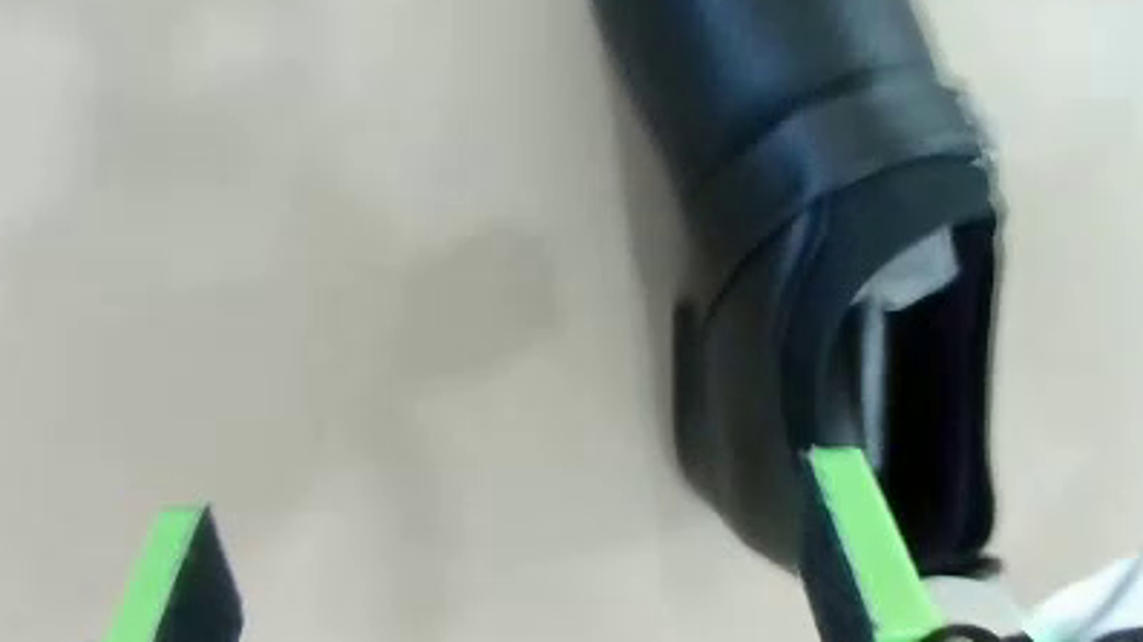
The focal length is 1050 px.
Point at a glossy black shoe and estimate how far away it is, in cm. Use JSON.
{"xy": [827, 162], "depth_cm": 23.4}
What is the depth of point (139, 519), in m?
0.265
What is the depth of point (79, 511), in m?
0.259
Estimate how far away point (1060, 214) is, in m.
0.369
